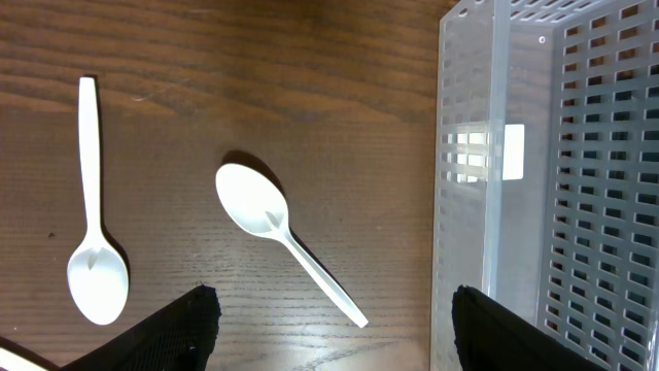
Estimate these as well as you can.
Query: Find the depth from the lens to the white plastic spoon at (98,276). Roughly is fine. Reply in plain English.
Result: 231 millimeters from the camera.
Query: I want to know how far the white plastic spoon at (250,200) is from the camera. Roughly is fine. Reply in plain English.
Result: 237 millimeters, roughly.
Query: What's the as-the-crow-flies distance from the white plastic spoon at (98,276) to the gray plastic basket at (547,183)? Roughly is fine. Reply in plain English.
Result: Just about 361 millimeters.
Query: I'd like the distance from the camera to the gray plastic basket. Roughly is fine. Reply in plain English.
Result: 288 millimeters from the camera.
